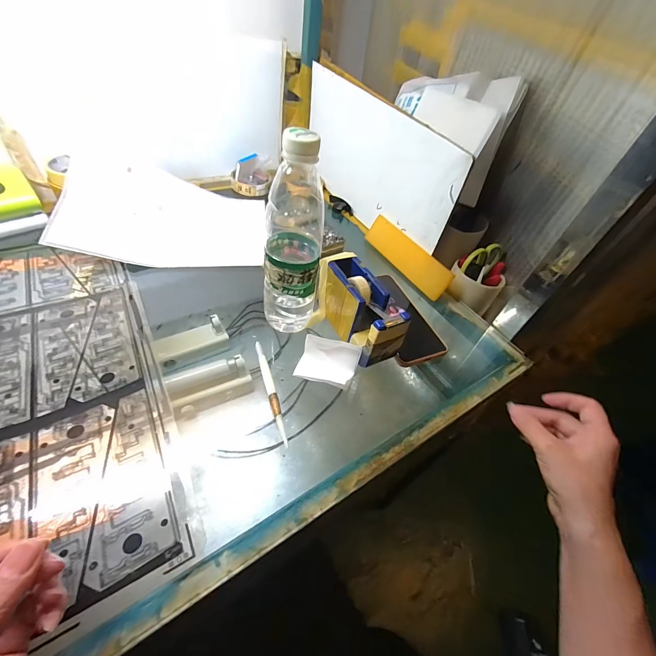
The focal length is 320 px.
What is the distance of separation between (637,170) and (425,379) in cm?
40.9

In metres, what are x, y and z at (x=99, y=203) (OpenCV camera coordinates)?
(-0.338, -0.183, 0.467)

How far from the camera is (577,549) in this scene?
27.1cm

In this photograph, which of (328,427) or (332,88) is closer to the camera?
(328,427)

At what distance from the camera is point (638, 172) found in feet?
0.98

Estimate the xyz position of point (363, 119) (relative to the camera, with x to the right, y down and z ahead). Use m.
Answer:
(0.062, -0.362, 0.550)

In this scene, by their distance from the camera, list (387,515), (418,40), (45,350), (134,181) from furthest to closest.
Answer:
(387,515) > (418,40) > (134,181) > (45,350)

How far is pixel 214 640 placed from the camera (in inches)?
14.86

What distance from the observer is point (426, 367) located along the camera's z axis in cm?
61.5

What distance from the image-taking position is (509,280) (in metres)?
0.52

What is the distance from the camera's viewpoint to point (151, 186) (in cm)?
53.2

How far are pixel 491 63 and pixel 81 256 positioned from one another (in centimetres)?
68.4

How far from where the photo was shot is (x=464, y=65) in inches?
20.49

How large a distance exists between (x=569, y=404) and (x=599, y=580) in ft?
0.49

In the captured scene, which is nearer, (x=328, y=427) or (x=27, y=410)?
(x=27, y=410)

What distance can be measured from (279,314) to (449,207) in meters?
0.28

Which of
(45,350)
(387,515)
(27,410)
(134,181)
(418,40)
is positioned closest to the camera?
(27,410)

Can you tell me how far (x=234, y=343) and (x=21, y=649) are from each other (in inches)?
17.29

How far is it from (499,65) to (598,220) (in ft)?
1.02

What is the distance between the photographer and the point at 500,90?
457 mm

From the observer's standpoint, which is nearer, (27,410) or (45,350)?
(27,410)

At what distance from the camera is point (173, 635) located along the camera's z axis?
36.7cm

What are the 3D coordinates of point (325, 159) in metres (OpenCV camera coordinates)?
(-0.006, -0.370, 0.697)
